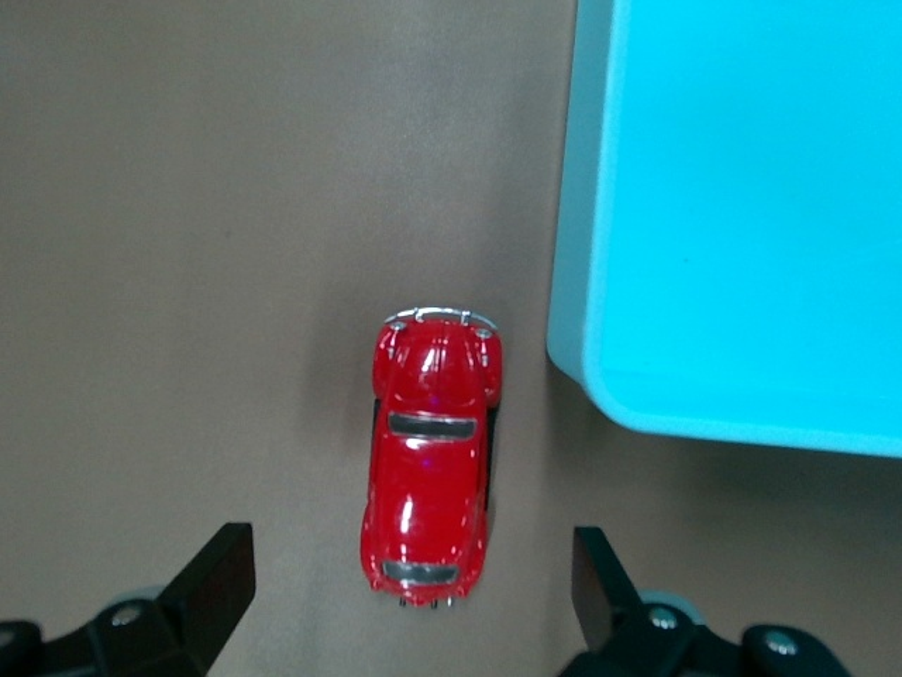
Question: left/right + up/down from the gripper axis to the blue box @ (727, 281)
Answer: right 12.0 centimeters; up 7.7 centimeters

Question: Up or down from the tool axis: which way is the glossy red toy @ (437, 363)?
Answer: up

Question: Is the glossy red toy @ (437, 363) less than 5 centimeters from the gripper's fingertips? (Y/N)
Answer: N

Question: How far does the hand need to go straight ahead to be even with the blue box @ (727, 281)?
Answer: 6.0 centimeters

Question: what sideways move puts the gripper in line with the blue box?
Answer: right 12.0 centimeters

